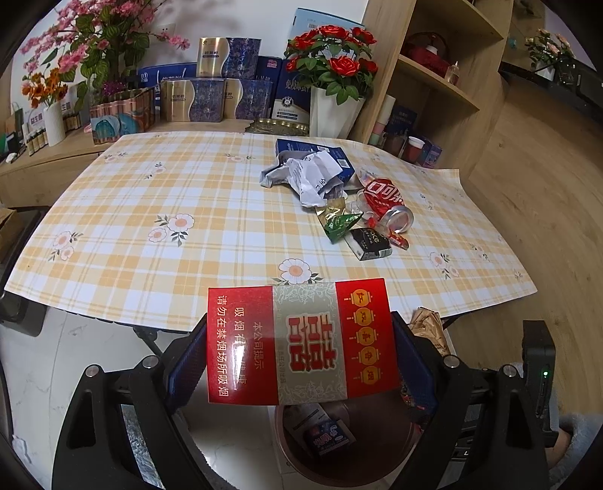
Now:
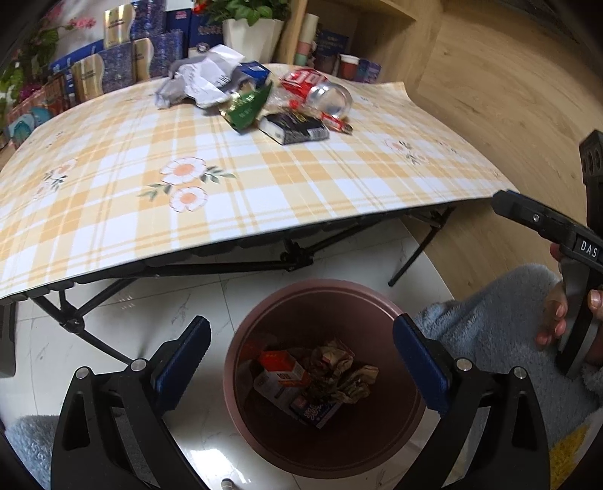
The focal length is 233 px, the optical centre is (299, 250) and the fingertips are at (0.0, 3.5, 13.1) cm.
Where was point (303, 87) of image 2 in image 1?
[378, 198]
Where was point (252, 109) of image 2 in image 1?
[345, 229]
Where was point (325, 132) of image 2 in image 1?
[390, 250]
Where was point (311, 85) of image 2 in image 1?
[385, 198]
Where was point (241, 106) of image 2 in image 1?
[338, 227]
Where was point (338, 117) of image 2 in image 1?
[400, 232]
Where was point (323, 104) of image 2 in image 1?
[392, 224]
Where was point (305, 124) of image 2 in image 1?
[377, 244]
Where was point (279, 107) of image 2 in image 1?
[361, 222]
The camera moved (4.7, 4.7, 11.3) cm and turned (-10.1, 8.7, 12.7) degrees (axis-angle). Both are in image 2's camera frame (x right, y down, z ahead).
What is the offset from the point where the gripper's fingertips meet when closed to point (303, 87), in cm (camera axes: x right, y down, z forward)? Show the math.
Match in image 1: (378, 198)
Lens distortion: too large to triangulate
Depth by eye: about 23.6 cm
Right of the camera: about 0.4 cm
Down from the camera: about -20.2 cm
Offset = (right, down, depth) - fingertips = (0.4, -20.2, 23.6) - (0.0, 3.5, 13.1) = (0.4, -23.7, 10.5) cm
Would the fingertips close on that exact spot? no
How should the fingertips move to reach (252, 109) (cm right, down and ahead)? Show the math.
Match in image 1: (345, 229)
Lens distortion: too large to triangulate
Depth by eye: about 19.0 cm
Right of the camera: about -4.6 cm
Down from the camera: about -13.5 cm
Offset = (right, down, depth) - fingertips = (-4.6, -13.5, 19.0) - (0.0, 3.5, 13.1) = (-4.6, -17.0, 5.9) cm
Would the fingertips close on that exact spot? no
